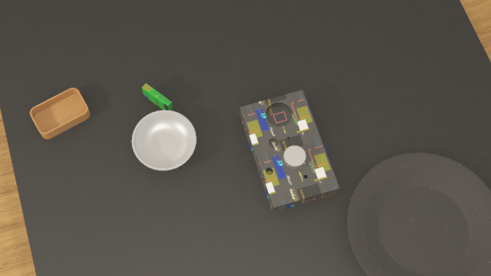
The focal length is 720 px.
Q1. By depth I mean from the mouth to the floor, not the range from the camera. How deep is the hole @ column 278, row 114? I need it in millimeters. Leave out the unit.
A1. 16

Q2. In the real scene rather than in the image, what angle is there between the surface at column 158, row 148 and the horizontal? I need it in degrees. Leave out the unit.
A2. 0

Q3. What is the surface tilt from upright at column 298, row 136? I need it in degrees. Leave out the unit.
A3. 90

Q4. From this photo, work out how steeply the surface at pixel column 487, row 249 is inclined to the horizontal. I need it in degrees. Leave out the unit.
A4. 20

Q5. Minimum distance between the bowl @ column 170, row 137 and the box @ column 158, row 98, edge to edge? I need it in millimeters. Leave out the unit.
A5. 4

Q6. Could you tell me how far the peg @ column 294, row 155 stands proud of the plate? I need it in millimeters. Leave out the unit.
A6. 12

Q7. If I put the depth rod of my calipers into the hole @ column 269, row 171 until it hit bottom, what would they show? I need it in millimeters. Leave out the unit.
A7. 13

